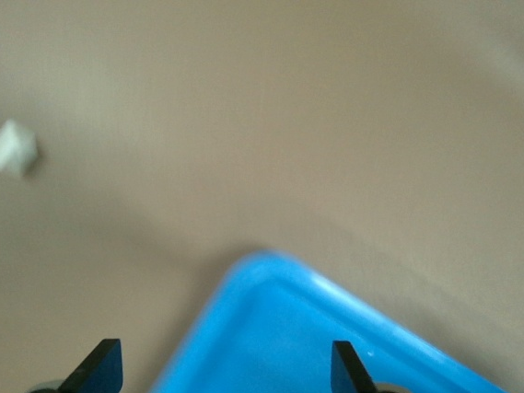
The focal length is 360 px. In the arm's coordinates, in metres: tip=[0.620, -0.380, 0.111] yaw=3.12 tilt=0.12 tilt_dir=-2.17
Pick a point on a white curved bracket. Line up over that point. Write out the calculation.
White curved bracket: at (9, 152)
Going straight down, the gripper lands at: (226, 315)
Offset right in the image ≈ -0.151 m
Offset up in the image ≈ 0.117 m
Image right, in the arm's axes = (cos(yaw), sin(yaw)) = (cos(3.12), sin(3.12)) = (-1.000, 0.022)
Image up, in the arm's axes = (-sin(yaw), cos(yaw)) = (-0.022, -1.000)
Move = offset right × image right + offset up × image up = -0.151 × (-1.000, 0.022) + 0.117 × (-0.022, -1.000) = (0.148, -0.120) m
Goal = tip + move = (0.620, -0.380) + (0.148, -0.120) = (0.768, -0.500) m
Distance to move = √(0.148² + (-0.120)²) = 0.191 m
Already lined up (within 0.02 m)? 0.191 ≥ 0.02, so no
